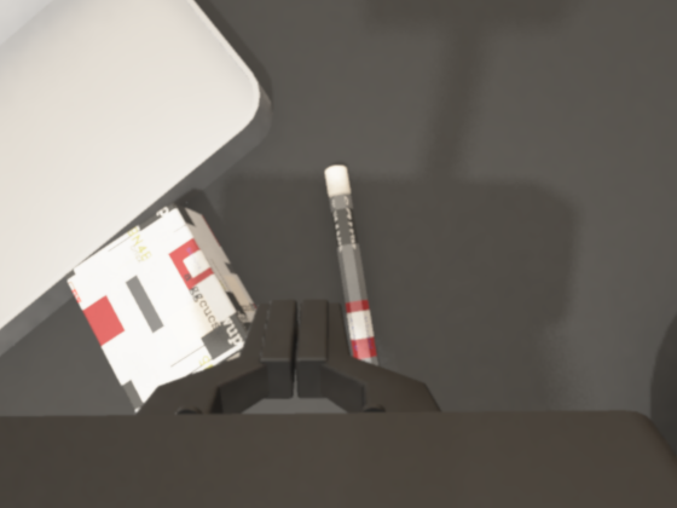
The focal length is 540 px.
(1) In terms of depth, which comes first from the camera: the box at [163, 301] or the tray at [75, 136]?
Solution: the box
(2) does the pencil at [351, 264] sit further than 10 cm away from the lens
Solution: yes
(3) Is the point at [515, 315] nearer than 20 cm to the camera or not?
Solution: no
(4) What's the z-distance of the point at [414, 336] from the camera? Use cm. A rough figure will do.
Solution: 26 cm
